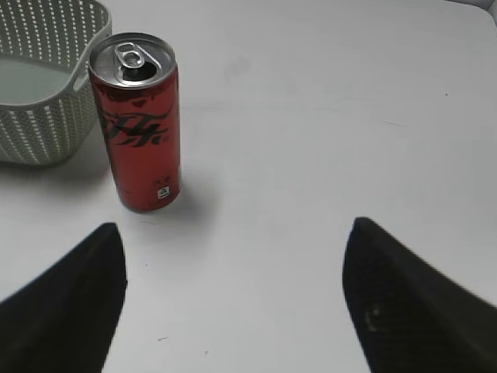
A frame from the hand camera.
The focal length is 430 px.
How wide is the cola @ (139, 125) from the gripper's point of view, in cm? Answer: I'd estimate 5.3 cm.
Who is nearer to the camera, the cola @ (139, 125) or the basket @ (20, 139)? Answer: The cola sits closer.
